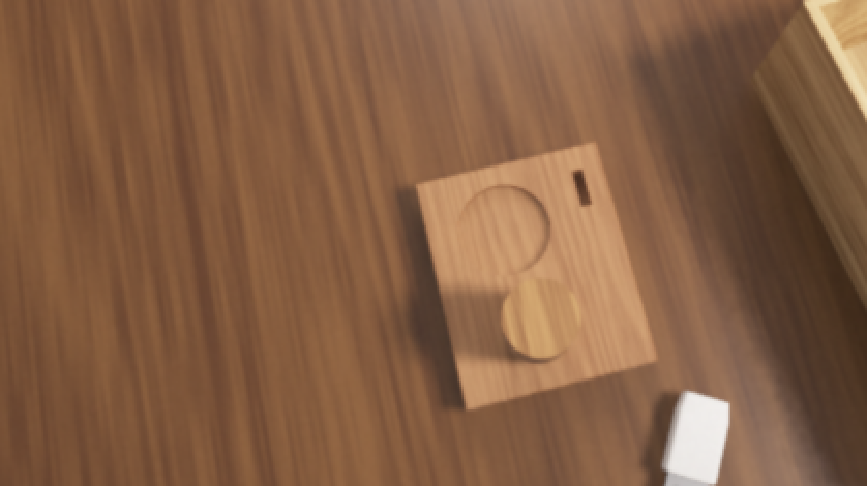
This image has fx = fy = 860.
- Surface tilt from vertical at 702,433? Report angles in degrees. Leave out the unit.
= 90
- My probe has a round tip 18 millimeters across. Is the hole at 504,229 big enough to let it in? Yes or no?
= Yes.
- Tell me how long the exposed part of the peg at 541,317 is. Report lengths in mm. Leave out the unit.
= 35
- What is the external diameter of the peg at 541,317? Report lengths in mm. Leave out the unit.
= 25
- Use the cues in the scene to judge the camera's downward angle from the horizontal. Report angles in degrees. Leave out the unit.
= 77
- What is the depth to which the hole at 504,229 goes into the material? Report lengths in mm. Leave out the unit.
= 3
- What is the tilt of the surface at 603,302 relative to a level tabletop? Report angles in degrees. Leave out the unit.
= 0
